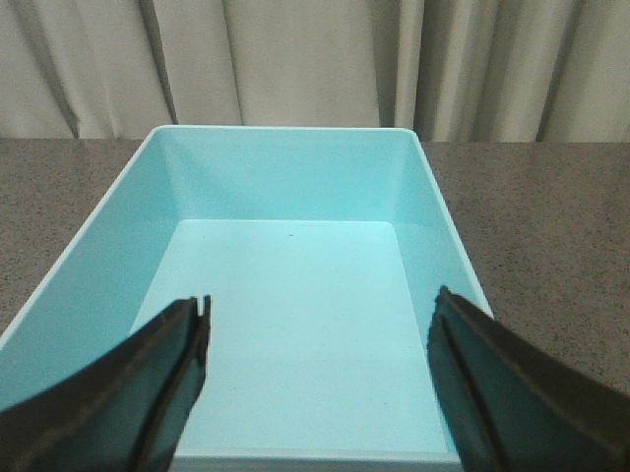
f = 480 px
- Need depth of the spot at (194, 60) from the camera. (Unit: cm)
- Estimated at 57.6 cm.
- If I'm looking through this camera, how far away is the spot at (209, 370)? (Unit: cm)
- The spot at (209, 370) sits about 33.5 cm away.
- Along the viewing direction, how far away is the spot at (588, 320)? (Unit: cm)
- Roughly 38.3 cm from the viewpoint.
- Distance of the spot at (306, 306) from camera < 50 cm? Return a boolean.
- true
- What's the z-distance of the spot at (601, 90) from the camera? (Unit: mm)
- Roughly 640 mm from the viewpoint.
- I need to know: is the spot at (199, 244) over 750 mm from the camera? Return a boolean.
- false
